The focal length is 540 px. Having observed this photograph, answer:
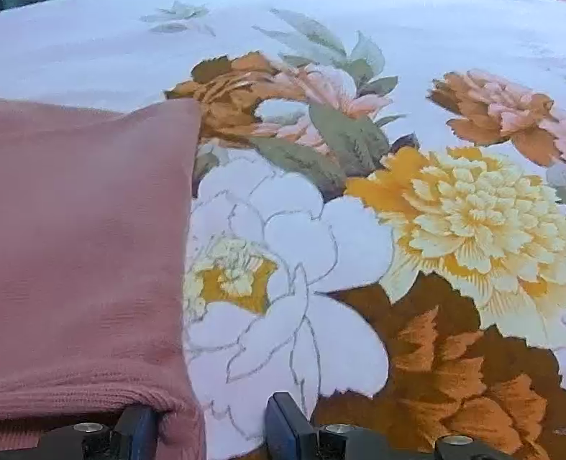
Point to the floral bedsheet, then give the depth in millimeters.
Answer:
(466,226), 234 millimeters

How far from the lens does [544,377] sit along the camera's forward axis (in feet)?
0.566

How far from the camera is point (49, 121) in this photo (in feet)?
0.894

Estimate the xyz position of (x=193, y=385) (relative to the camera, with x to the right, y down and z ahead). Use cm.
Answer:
(-2.8, 5.0, 16.5)

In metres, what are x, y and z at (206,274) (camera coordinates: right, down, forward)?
(-0.030, 0.017, 0.205)

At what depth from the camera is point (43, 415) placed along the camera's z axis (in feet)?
0.446

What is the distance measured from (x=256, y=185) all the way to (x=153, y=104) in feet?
0.285

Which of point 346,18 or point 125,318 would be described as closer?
point 125,318

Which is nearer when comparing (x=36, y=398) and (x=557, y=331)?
(x=36, y=398)

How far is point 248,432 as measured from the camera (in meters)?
0.151

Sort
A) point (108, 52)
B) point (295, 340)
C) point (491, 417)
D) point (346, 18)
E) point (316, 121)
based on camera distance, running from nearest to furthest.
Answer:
point (491, 417)
point (295, 340)
point (316, 121)
point (108, 52)
point (346, 18)

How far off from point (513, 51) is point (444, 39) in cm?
6.3

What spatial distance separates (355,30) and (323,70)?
3.15 inches

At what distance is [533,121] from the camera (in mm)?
318

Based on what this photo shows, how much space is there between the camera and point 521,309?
7.74 inches

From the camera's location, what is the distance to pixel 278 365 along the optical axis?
0.569ft

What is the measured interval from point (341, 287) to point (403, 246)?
39 mm

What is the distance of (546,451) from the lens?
0.490 ft
